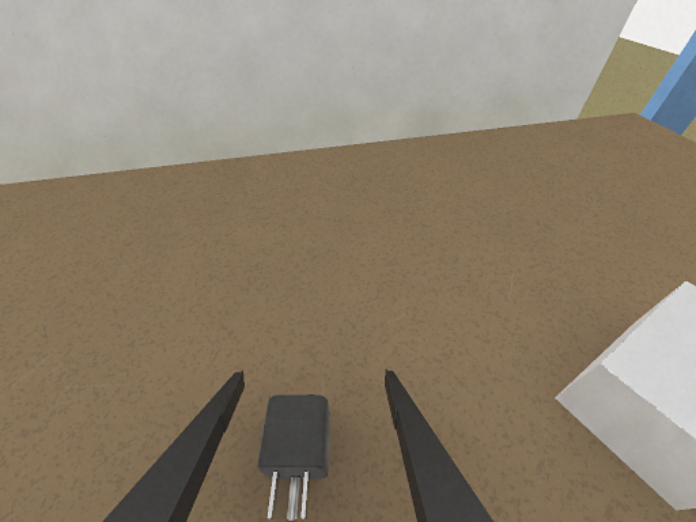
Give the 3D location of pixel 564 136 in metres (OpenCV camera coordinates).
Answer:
(0.254, -0.146, 0.363)

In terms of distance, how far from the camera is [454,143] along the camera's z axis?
0.36 m

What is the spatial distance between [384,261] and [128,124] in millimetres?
377

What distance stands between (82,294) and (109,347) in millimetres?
59

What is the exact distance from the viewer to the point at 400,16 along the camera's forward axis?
35.8 cm

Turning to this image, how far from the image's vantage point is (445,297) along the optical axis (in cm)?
21.2

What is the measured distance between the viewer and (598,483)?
140mm

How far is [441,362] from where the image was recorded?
181 millimetres

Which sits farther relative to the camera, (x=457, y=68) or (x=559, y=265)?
(x=457, y=68)

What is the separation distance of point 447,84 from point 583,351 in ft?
1.25

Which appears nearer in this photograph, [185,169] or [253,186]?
[253,186]

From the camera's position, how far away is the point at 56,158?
1.307ft

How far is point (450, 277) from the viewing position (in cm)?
22.3

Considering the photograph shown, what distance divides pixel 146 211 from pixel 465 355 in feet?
0.96

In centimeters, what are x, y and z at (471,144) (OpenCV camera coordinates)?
(14.1, -13.3, 35.6)

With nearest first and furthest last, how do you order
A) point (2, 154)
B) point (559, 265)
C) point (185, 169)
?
1. point (559, 265)
2. point (185, 169)
3. point (2, 154)

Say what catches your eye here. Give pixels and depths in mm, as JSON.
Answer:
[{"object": "plug", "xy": [295, 446], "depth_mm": 126}, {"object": "block", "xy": [647, 397], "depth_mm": 124}]

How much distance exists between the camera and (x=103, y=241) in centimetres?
25.9
